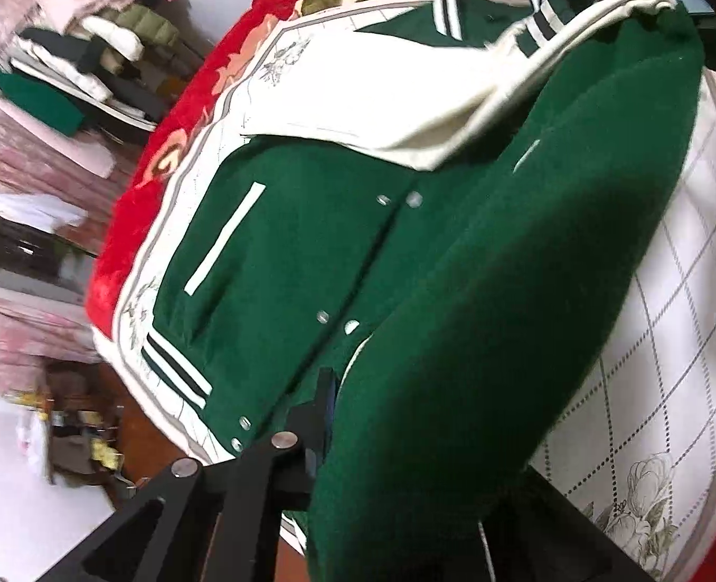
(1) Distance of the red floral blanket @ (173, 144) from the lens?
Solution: 53.2 cm
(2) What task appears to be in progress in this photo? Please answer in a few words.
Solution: Folding a jacket
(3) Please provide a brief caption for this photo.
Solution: Gripper handling a green and white jacket
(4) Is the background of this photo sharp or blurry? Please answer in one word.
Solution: Blurry
